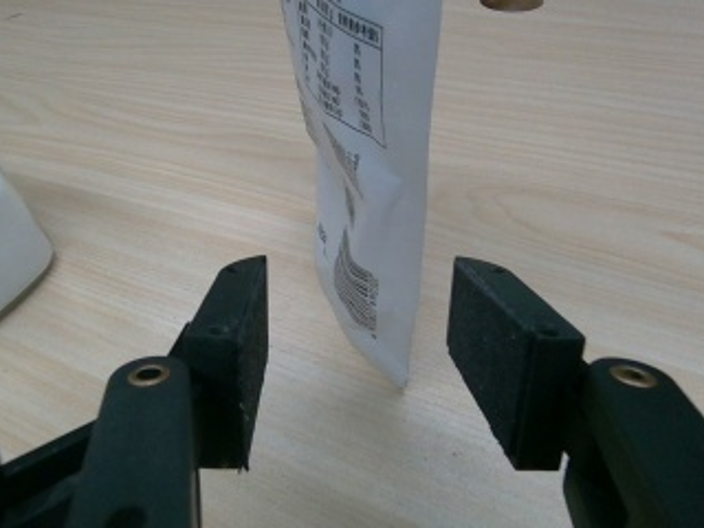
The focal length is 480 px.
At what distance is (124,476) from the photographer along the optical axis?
0.163 feet

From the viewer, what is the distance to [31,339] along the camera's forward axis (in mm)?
180

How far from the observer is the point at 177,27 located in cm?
39.2

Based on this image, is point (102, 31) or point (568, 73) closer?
point (568, 73)

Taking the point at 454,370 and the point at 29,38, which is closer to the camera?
the point at 454,370

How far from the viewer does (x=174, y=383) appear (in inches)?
2.55

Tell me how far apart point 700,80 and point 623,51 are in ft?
0.169

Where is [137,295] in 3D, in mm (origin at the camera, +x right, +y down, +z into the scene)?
(-90, 13, 194)

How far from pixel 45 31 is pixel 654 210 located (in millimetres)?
479

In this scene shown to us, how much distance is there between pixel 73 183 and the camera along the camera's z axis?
0.815ft

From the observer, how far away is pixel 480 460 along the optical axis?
147mm

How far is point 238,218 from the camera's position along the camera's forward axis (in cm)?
22.5

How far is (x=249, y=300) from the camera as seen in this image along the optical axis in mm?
83

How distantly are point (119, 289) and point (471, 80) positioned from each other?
0.245 meters

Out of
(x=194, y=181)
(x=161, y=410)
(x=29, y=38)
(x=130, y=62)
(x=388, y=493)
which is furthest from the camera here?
(x=29, y=38)

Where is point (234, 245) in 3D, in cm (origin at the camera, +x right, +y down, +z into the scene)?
(-5.3, -0.8, 21.3)

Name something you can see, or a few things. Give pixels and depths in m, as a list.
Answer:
- white printed pouch (370, 166): 0.110 m

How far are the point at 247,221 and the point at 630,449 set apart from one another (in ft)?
0.626
